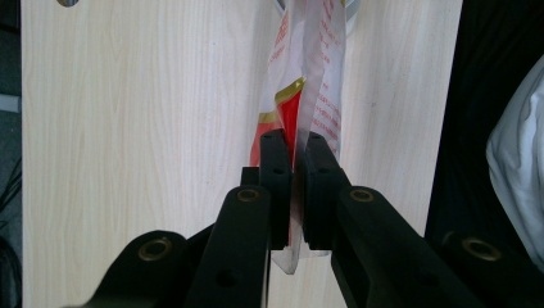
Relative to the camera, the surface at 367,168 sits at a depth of thirteen inches.
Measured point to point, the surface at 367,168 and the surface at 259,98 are six inches apart.
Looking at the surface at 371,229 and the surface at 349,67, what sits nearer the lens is the surface at 371,229.
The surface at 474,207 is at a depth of fifteen inches.
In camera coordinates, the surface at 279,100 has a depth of five inches.
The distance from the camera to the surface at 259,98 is fourteen inches.
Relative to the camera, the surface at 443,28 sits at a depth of twelve inches.
